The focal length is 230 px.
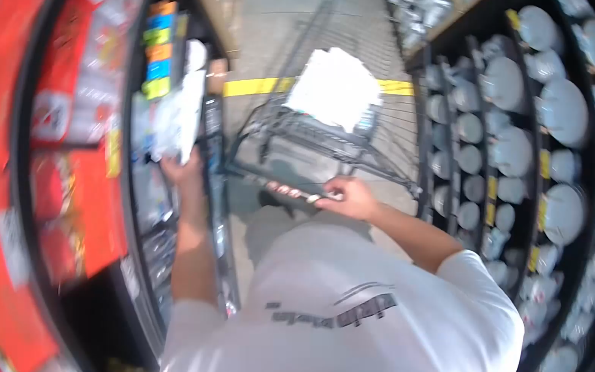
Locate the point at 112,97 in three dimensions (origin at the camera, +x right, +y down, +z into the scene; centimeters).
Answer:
(-37.8, -18.0, 34.3)

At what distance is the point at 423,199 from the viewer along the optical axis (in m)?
1.411

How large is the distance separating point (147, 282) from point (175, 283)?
0.452 feet

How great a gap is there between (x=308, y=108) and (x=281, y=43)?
0.740 metres

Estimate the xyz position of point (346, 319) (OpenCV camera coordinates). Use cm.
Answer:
(5.5, 14.8, 22.6)

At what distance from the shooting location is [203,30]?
0.825 m

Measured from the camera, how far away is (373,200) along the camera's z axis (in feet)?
1.527

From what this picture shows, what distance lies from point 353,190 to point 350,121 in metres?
0.559

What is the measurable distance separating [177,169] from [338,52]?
2.751ft

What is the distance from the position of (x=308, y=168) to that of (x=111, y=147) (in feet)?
3.540

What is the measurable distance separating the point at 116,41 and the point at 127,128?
20.8 centimetres

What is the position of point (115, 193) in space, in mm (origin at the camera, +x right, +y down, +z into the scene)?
(-363, 18, 364)

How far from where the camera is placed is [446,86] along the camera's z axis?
102.8 centimetres

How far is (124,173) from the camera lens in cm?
39.0

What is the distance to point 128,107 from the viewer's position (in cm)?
38.8

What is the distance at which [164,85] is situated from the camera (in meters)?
0.593

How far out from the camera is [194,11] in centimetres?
69.3

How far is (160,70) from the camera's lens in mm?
557
